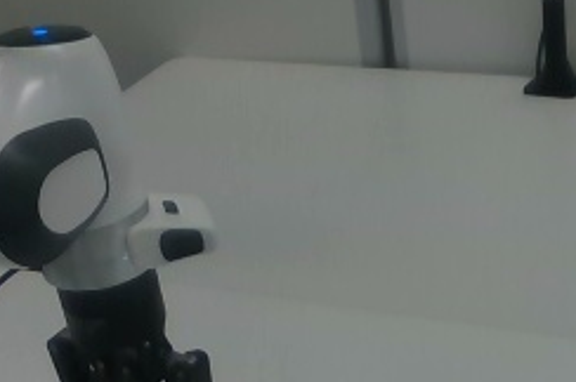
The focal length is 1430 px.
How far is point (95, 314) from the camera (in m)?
1.047
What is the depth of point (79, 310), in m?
1.049
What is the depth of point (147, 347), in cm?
107.6
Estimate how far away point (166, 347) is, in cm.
108.8
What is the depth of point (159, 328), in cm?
107.8
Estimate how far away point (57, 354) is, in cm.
113.2
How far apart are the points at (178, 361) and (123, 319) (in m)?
0.053
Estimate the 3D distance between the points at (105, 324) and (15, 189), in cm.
17.4
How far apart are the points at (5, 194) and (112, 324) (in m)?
0.178
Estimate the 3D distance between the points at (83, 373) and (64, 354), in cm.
3.5
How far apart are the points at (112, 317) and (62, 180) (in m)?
0.151
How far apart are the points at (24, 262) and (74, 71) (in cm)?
13.3
